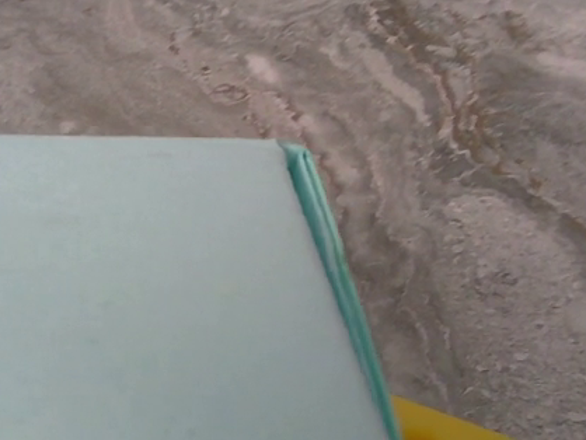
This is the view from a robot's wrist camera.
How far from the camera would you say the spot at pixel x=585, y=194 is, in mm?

About 222 millimetres.

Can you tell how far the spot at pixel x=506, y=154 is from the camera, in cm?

About 24.0 centimetres.

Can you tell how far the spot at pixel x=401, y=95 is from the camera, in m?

About 0.273 metres.

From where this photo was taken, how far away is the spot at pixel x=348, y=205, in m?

About 0.236 metres.

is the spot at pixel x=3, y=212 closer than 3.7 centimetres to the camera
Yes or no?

No.

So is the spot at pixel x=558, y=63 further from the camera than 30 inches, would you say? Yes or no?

No.

